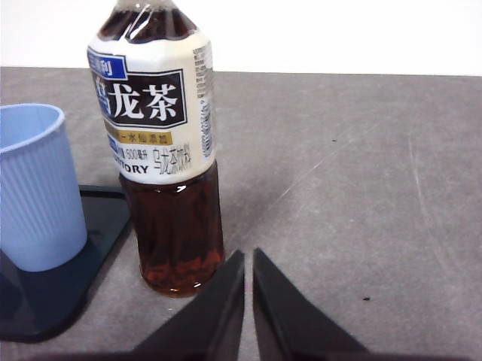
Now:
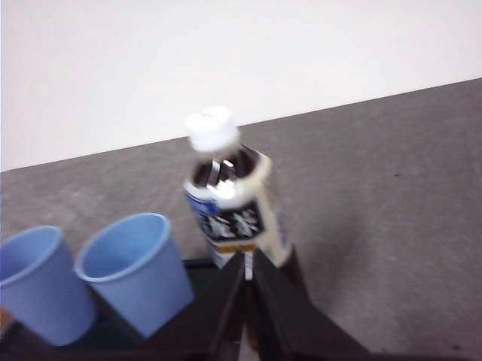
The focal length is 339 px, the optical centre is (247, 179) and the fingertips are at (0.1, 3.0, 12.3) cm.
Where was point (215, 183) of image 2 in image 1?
[131, 37]
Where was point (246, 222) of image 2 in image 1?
[163, 100]
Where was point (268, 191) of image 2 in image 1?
[200, 69]
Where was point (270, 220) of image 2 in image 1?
[196, 110]
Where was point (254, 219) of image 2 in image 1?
[175, 100]
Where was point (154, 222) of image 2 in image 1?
[47, 114]
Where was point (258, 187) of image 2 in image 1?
[188, 58]
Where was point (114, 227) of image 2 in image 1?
out of view
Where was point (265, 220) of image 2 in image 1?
[189, 107]
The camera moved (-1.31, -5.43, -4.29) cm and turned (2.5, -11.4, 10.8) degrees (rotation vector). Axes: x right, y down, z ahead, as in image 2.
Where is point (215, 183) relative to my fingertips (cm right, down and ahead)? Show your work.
Same point in image 1: (131, 37)
Lens distortion: small
With the camera's turn undone = (131, 37) rotated by (-2.5, 11.4, -10.8) degrees = (182, 77)
Parallax in y = 77 - 183 = -106 px
Pixels from centre = 77 - 179 = -102 px
Depth = (focal length · move down - pixels from centre · move ahead) / parallax = (339 · (-5.43) - (-102) · (-4.29)) / (-106) = (-1840.77 - 437.58) / (-106) = -2278.35 / (-106) = 21.5 cm
Right of the camera = (x - centre x) · depth / focal length = (215 - 247) · 21.5 / 339 = -2.0 cm
Down from the camera = (y - centre y) · depth / focal length = (183 - 179) · 21.5 / 339 = 0.3 cm
From the fingertips = (right, down, depth) - fingertips = (-2.0, 0.3, 21.5) - (0.1, 3.0, 12.3) = (-2.1, -2.7, 9.2) cm
Would the fingertips close on that exact spot? no
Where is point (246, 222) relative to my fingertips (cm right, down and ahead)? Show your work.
Same point in image 1: (163, 100)
Lens distortion: small
With the camera's turn undone = (163, 100) rotated by (-2.5, 11.4, -10.8) degrees = (221, 128)
Parallax in y = 128 - 222 = -94 px
Pixels from centre = 128 - 179 = -51 px
Depth = (focal length · move down - pixels from centre · move ahead) / parallax = (339 · (-5.43) - (-51) · (-4.29)) / (-94) = (-1840.77 - 218.79) / (-94) = -2059.56 / (-94) = 21.9 cm
Right of the camera = (x - centre x) · depth / focal length = (246 - 247) · 21.9 / 339 = -0.1 cm
Down from the camera = (y - centre y) · depth / focal length = (222 - 179) · 21.9 / 339 = 2.8 cm
From the fingertips = (right, down, depth) - fingertips = (-0.1, 2.8, 21.9) - (0.1, 3.0, 12.3) = (-0.2, -0.2, 9.6) cm
Would the fingertips close on that exact spot? no
